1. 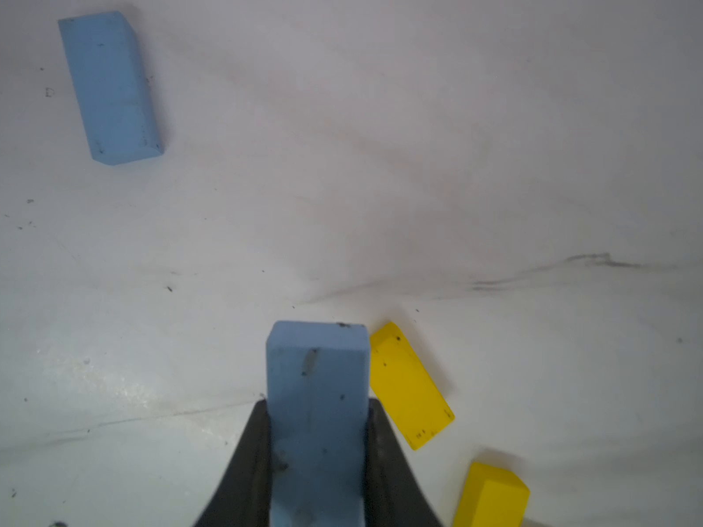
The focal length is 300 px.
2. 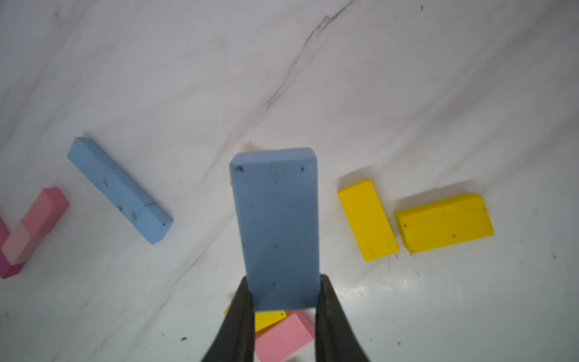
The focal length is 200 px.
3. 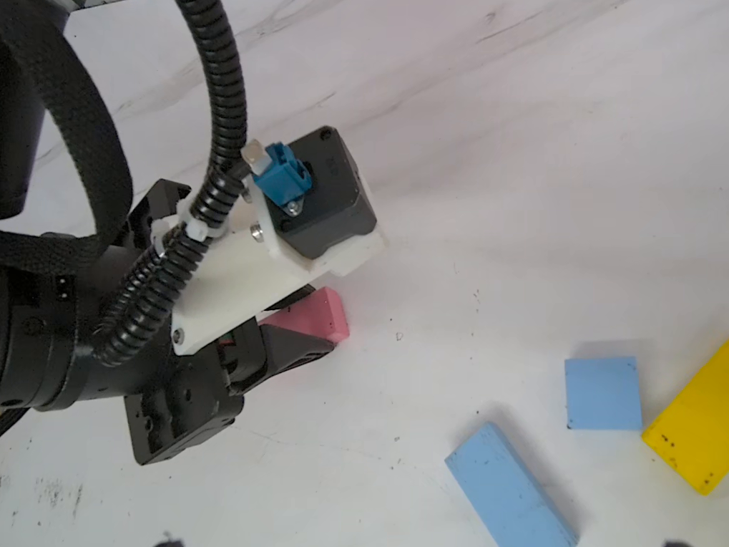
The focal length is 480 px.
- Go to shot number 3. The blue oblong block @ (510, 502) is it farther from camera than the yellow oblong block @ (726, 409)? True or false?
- true
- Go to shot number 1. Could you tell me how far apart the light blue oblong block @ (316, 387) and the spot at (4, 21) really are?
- Going straight from the light blue oblong block @ (316, 387) to the spot at (4, 21) covers 22.2 centimetres.
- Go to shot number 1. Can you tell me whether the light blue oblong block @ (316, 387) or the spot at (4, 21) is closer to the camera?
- Of the spot at (4, 21) and the light blue oblong block @ (316, 387), the one nearer the lens is the light blue oblong block @ (316, 387).
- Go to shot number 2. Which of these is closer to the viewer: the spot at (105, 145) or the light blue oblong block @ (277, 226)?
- Of the two, the spot at (105, 145) and the light blue oblong block @ (277, 226), the one nearest the camera is the light blue oblong block @ (277, 226).
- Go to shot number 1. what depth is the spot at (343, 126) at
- From where the picture was taken, the spot at (343, 126) is about 16.6 centimetres away.
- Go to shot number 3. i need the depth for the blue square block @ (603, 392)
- Looking through the camera, the blue square block @ (603, 392) is about 20.0 centimetres away.
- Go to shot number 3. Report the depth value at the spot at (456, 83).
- The distance from the camera to the spot at (456, 83) is 31.1 centimetres.
